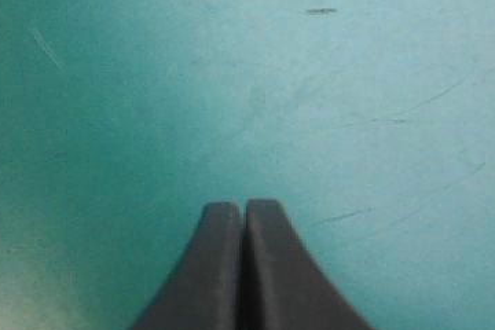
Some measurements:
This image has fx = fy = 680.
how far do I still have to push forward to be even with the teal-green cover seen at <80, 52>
10.5 centimeters
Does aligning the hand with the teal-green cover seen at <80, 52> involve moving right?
no
